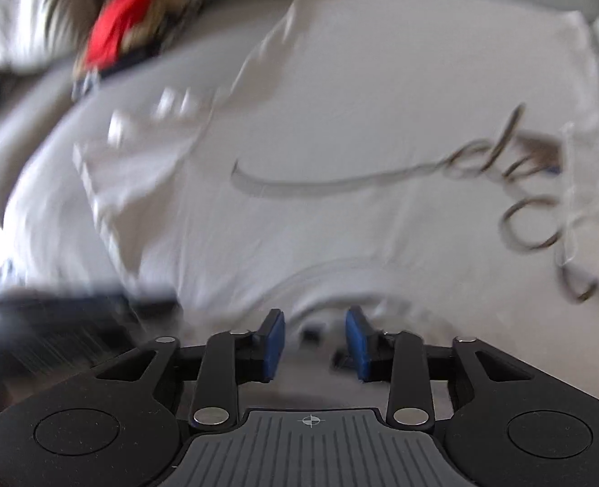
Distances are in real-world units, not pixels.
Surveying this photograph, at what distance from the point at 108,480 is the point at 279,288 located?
14.7 centimetres

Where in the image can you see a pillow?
(26, 13)

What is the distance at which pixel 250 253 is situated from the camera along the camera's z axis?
199 mm

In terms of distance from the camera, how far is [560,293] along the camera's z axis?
0.14m

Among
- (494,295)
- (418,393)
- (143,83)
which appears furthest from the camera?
(143,83)

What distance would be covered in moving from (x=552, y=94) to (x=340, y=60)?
22.2cm

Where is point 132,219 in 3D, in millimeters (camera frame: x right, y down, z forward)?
(-126, -18, 231)

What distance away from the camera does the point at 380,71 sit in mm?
291

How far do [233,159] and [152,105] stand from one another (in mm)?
197

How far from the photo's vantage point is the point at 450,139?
223 millimetres

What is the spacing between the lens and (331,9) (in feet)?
1.28

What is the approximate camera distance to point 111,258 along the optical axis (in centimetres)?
21.6

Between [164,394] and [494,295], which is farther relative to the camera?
[494,295]

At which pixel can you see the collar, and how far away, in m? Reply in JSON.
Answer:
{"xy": [335, 281], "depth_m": 0.176}

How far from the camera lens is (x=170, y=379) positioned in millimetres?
74

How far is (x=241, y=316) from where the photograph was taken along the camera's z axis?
0.582 ft

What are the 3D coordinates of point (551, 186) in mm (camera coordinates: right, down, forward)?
(172, -40, 181)

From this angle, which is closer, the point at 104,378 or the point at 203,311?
the point at 104,378

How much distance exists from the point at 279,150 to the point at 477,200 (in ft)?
0.48
